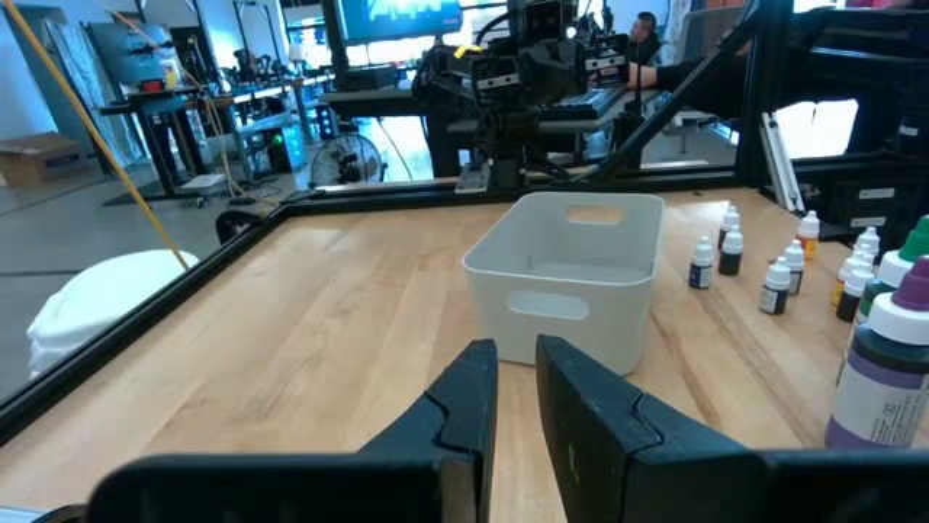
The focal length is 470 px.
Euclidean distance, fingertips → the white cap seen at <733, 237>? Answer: Approximately 43.5 cm.
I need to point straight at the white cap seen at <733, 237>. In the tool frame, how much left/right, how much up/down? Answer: Right: 25.0 cm, then down: 7.5 cm.
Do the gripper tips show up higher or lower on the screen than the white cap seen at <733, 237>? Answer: Lower.
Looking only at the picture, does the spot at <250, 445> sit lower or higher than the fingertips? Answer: Lower.
